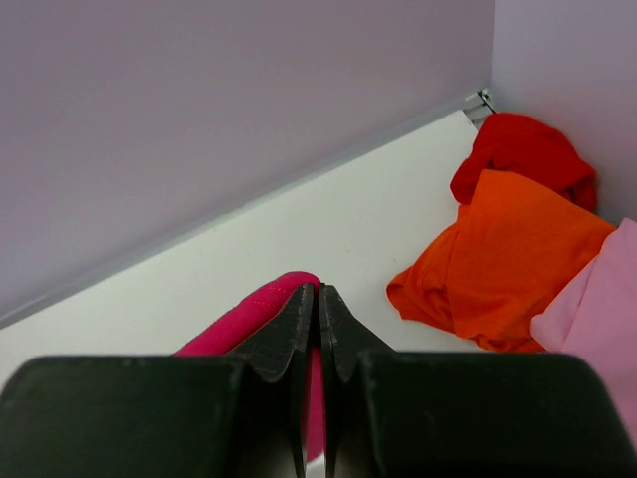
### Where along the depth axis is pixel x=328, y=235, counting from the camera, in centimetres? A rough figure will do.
65 cm

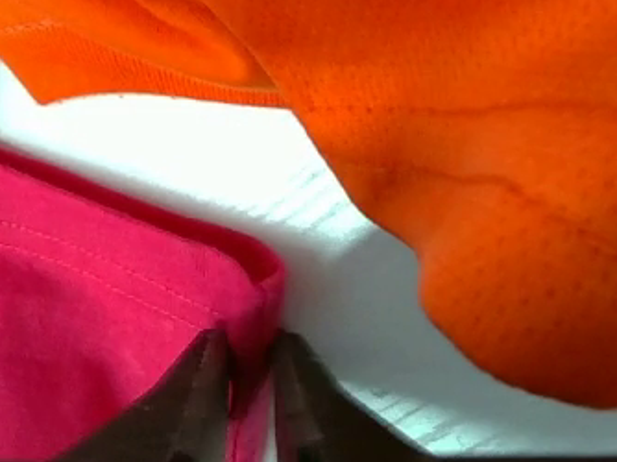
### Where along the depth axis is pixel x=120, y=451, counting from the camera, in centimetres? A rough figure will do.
8 cm

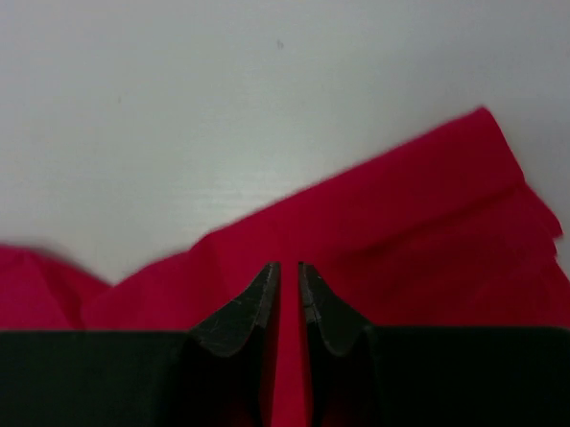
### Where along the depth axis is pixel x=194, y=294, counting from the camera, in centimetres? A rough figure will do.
20 cm

